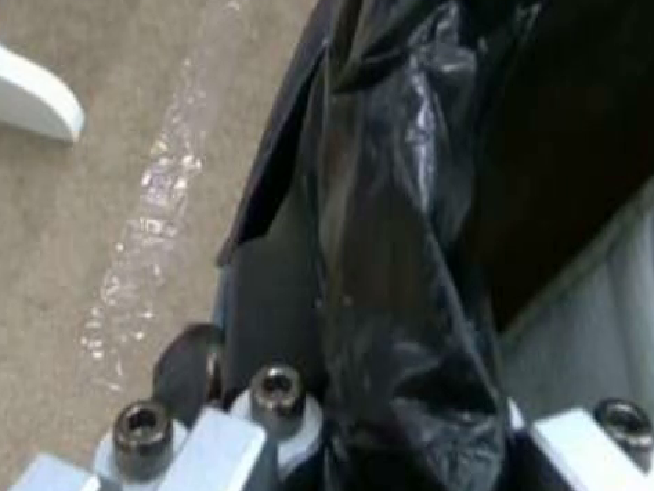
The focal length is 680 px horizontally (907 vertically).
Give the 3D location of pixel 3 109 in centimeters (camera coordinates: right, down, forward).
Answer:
(-29.9, -9.4, 59.5)

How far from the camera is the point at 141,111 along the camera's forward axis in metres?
0.639

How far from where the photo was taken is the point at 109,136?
621 millimetres

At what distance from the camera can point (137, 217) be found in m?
0.589

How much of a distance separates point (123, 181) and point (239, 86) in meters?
0.140

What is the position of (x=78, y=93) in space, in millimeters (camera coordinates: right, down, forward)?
(-243, -111, 636)

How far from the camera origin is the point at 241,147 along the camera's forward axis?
0.636 metres

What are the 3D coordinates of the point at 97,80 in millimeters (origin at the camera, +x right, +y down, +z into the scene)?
(-227, -122, 645)

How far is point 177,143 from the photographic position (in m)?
0.629

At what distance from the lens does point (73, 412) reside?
1.672 feet

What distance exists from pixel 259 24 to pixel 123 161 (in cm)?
19.0

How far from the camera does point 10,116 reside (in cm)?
60.0

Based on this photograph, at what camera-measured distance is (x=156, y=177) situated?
610 mm

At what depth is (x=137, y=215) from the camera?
1.936 ft
